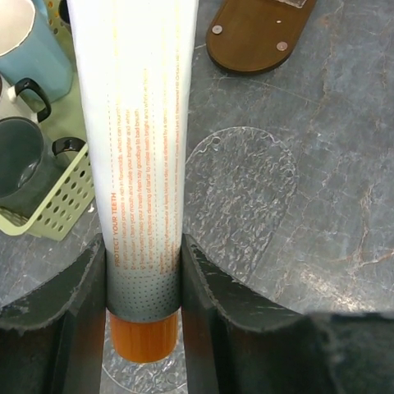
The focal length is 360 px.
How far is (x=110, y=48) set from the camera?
10.3 centimetres

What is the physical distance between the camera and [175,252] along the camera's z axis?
0.420 feet

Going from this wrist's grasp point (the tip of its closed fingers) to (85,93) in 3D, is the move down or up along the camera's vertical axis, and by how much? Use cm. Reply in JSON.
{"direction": "up", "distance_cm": 5.2}

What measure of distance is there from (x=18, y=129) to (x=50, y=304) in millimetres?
329

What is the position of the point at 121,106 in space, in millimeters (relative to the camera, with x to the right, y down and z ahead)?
(-24, -28, 107)

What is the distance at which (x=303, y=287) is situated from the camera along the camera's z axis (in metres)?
0.34

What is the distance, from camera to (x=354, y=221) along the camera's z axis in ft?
1.18

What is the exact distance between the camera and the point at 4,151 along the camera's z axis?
36.0 centimetres

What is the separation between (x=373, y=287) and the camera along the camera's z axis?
0.34 metres

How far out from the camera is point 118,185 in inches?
4.48

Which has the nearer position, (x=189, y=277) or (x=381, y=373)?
(x=381, y=373)

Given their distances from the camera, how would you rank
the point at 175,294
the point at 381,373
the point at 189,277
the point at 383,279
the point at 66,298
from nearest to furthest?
the point at 381,373 < the point at 66,298 < the point at 189,277 < the point at 175,294 < the point at 383,279

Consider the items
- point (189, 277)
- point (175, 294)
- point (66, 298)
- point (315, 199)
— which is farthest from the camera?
point (315, 199)

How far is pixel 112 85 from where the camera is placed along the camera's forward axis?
0.11m

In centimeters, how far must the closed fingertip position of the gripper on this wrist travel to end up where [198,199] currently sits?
23.7

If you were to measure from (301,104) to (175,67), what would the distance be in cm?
32.6

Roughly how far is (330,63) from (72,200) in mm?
324

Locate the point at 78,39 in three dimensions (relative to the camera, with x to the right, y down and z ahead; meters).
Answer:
(-0.037, -0.049, 0.107)

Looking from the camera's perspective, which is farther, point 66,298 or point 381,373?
point 66,298

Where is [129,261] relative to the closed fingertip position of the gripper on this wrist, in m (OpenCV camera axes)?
(-0.002, 0.004, -0.025)

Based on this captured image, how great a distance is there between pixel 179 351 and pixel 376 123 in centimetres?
30.3

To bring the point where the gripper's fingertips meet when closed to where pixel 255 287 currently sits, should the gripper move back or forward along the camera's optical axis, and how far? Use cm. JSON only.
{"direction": "forward", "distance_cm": 20.0}

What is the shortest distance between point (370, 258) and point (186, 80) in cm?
29.6

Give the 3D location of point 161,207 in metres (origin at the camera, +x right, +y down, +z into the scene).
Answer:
(-0.012, 0.003, 0.119)

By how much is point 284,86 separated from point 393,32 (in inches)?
5.22

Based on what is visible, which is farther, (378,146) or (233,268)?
(378,146)

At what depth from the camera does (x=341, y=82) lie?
41.0cm
